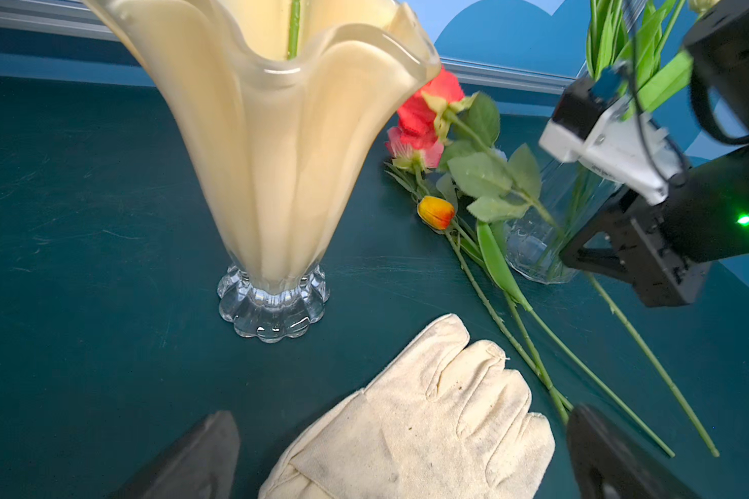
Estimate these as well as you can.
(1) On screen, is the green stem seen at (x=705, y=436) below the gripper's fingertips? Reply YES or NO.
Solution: YES.
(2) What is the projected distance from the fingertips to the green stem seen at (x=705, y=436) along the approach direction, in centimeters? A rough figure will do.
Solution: Roughly 14 cm.
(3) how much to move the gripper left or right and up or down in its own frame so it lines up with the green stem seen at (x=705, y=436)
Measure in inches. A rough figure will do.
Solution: In gripper coordinates, pointing the fingers straight at the green stem seen at (x=705, y=436) calls for a shift of 11 in to the right and 9 in down.
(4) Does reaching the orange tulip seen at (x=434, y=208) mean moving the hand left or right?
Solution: For the orange tulip seen at (x=434, y=208), it's right.
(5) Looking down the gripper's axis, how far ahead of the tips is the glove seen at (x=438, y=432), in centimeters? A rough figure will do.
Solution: 10 cm forward.
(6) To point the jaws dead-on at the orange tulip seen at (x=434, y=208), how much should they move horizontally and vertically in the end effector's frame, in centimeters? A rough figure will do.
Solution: Shift 4 cm to the right and 8 cm down.
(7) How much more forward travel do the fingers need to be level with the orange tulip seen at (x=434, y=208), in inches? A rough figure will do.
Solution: Still 12 in.
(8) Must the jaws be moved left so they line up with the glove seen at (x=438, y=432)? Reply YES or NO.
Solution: NO
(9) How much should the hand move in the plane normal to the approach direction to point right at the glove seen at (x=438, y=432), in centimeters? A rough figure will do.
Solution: To center the glove seen at (x=438, y=432) on the tool axis, the gripper moves 3 cm to the right and 16 cm down.
